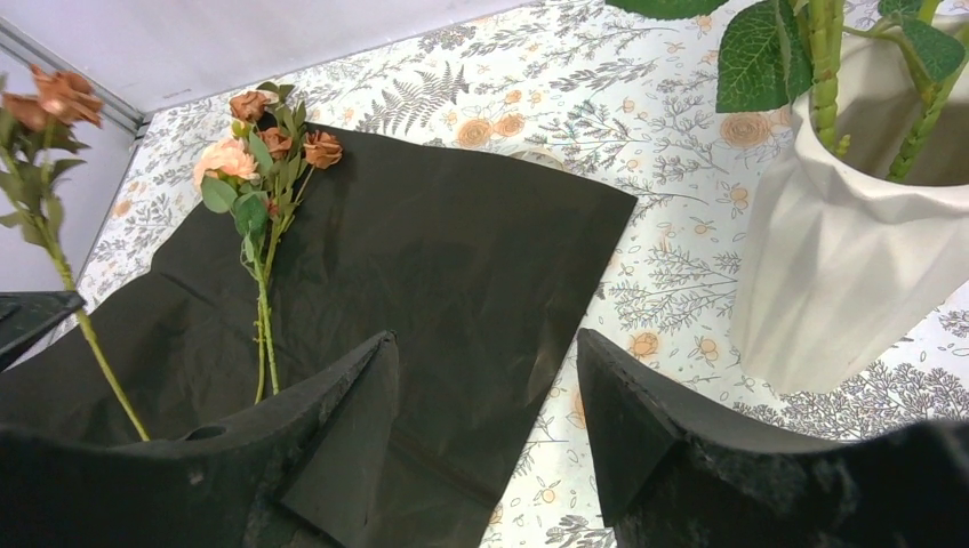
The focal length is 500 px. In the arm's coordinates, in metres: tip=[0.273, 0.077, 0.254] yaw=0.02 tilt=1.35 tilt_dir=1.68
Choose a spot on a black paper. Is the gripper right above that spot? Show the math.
Black paper: at (449, 244)
Going straight down, the gripper lands at: (615, 444)
Gap right in the image: about -0.132 m
Gap up in the image: about 0.188 m
Image right, in the arm's axes = (cos(yaw), sin(yaw)) = (cos(0.02), sin(0.02)) = (1.000, 0.020)
Image up, in the arm's axes = (-sin(yaw), cos(yaw)) = (-0.020, 1.000)
Move = gap right * image right + gap up * image up = -0.132 * (1.000, 0.020) + 0.188 * (-0.020, 1.000) = (-0.136, 0.185) m
New position = tip + move = (0.273, 0.077) + (-0.136, 0.185) = (0.137, 0.262) m
Length of the move = sqrt((-0.136)^2 + 0.185^2) = 0.230 m
Lined up (within 0.02 m)? 0.230 >= 0.02, so no
